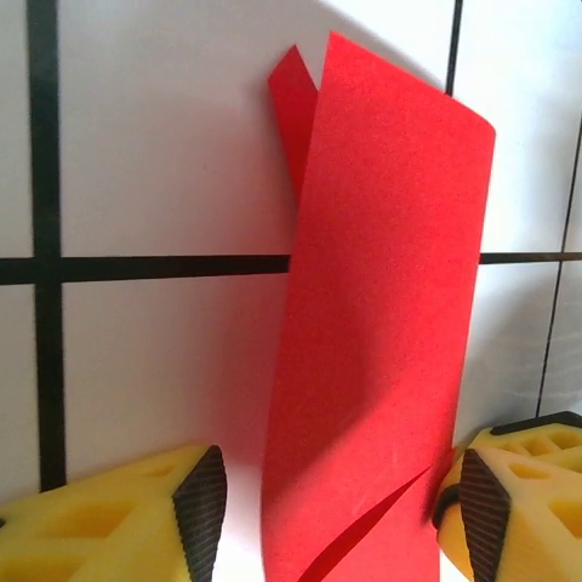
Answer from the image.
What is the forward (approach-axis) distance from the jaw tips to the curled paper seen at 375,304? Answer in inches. 0.9
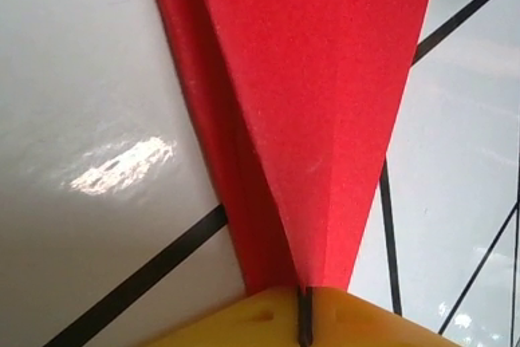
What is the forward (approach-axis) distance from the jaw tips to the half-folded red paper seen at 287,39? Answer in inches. 0.4
